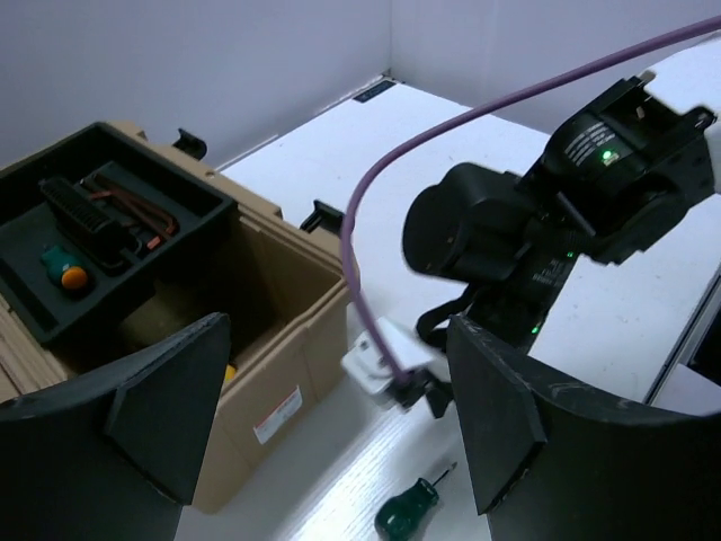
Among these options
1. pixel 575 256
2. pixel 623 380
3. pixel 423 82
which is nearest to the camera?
pixel 575 256

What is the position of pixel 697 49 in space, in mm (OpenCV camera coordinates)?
(189, -123, 240)

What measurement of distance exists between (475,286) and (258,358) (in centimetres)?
16.1

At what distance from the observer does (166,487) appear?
0.102 metres

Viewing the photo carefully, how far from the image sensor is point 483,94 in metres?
0.899

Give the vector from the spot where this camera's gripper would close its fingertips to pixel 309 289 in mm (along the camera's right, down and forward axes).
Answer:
(-35, -3, 273)

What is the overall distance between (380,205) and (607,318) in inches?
13.57

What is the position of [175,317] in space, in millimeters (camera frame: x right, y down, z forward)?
(-223, 54, 556)

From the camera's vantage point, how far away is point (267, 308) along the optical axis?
53.8cm

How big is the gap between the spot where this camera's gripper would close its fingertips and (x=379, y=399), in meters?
0.138

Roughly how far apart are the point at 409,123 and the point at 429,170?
0.516ft

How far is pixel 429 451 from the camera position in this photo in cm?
43.2

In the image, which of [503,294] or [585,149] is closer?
[585,149]

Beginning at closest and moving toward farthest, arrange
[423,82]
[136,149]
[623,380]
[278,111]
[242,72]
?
[623,380]
[136,149]
[242,72]
[278,111]
[423,82]

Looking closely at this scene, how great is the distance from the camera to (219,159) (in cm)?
81.6

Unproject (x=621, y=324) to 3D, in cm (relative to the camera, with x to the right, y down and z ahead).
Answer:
(31.4, 5.7, 51.1)

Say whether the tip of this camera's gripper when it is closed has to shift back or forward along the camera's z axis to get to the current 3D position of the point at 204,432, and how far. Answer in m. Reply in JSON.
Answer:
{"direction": "back", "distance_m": 0.023}

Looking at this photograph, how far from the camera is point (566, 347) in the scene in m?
0.496

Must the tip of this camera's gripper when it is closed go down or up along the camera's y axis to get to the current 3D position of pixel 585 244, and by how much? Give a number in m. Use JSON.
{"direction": "up", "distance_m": 0.035}

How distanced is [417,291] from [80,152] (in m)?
0.460

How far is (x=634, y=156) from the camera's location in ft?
0.773

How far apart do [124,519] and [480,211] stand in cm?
21.9

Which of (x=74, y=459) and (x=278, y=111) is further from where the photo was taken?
(x=278, y=111)

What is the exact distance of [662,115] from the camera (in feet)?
0.776

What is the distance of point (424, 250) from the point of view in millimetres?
270

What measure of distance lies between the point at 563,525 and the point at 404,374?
194 millimetres

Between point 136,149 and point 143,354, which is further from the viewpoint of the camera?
point 136,149
